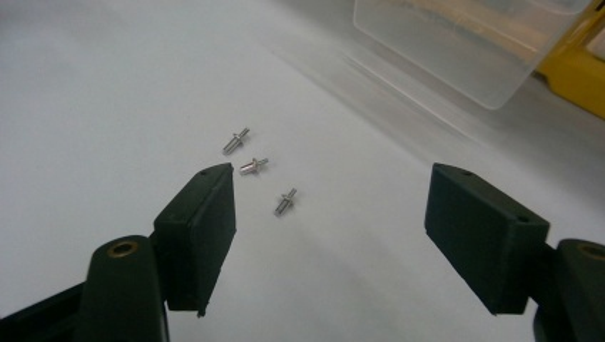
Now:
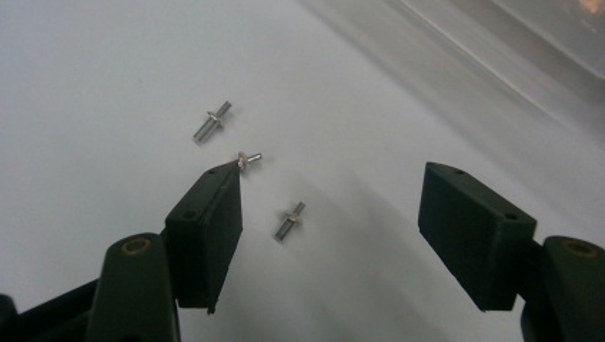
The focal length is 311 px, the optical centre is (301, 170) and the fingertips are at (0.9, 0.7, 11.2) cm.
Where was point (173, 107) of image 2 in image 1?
[210, 132]
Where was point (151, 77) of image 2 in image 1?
[196, 113]
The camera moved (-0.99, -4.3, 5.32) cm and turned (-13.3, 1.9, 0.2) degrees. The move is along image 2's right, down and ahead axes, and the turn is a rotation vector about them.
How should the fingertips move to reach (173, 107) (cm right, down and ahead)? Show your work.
Same point in image 1: (210, 132)
Lens distortion: small
Without the rotation = (210, 132) rotated by (13.3, -1.9, -0.2) degrees = (193, 55)
Parallax in y = 55 - 107 = -52 px
Pixels from centre = 55 - 170 = -115 px
Depth = (focal length * move down - pixels from centre * move ahead) / parallax = (311 * (-4.3) - (-115) * 5.32) / (-52) = (-1337.3 - (-611.8)) / (-52) = -725.5 / (-52) = 14.0 cm
Right of the camera = (x - centre x) * depth / focal length = (173 - 301) * 14.0 / 311 = -5.8 cm
Down from the camera = (y - centre y) * depth / focal length = (107 - 170) * 14.0 / 311 = -2.8 cm
From the fingertips = (right, down, depth) - fingertips = (-5.8, -2.8, 14.0) - (0.9, 0.7, 11.2) = (-6.7, -3.5, 2.8) cm
Between the fingers? no
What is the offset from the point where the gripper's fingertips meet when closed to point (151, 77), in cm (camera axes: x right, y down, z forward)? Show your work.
Same point in image 1: (196, 113)
Lens distortion: small
Without the rotation = (196, 113) rotated by (13.3, -1.9, -0.2) degrees = (176, 33)
Parallax in y = 33 - 77 = -44 px
Pixels from centre = 33 - 170 = -137 px
Depth = (focal length * move down - pixels from centre * move ahead) / parallax = (311 * (-4.3) - (-137) * 5.32) / (-44) = (-1337.3 - (-728.84)) / (-44) = -608.46 / (-44) = 13.8 cm
Right of the camera = (x - centre x) * depth / focal length = (151 - 301) * 13.8 / 311 = -6.7 cm
Down from the camera = (y - centre y) * depth / focal length = (77 - 170) * 13.8 / 311 = -4.1 cm
From the fingertips = (right, down, depth) - fingertips = (-6.7, -4.1, 13.8) - (0.9, 0.7, 11.2) = (-7.6, -4.8, 2.6) cm
Between the fingers? no
